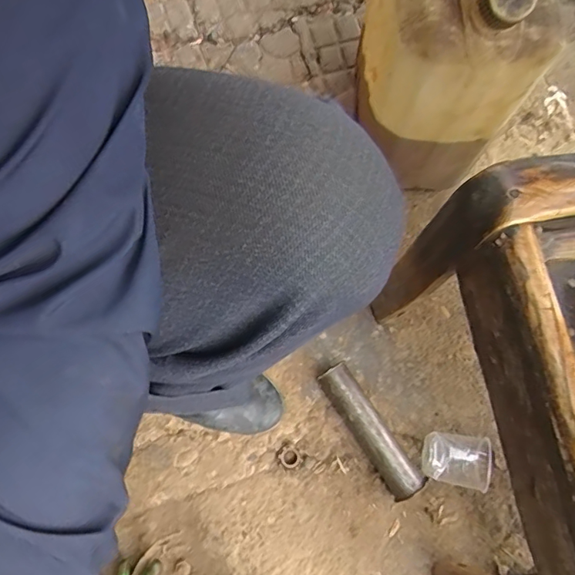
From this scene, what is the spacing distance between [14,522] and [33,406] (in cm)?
5.6

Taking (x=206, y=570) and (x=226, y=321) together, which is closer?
(x=226, y=321)

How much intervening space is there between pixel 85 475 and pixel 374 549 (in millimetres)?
462

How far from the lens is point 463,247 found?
0.42 meters

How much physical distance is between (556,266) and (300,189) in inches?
10.19

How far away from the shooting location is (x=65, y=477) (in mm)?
233

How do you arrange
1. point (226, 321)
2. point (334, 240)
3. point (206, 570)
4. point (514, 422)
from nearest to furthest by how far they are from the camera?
point (334, 240), point (226, 321), point (514, 422), point (206, 570)

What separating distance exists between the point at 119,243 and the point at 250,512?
0.49m

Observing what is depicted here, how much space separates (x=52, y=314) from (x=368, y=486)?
0.51 meters

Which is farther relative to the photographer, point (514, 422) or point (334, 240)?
point (514, 422)

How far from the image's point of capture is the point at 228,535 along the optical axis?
585mm

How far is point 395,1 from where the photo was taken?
0.48 m

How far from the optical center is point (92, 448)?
0.790 ft

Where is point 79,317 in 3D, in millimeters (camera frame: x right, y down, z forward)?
(-93, 14, 216)

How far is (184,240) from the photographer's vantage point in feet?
0.76

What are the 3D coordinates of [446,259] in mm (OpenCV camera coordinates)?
(151, -27, 459)

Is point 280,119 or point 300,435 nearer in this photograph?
point 280,119

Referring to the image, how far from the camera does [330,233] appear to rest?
219 mm

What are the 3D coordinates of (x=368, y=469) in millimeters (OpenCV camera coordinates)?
(104, 232, 618)

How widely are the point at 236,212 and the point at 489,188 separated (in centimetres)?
24.1

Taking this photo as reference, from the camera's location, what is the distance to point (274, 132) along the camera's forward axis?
0.740 feet

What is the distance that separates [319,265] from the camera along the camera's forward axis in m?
0.22

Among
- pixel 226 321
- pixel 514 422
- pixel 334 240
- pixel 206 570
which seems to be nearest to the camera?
pixel 334 240
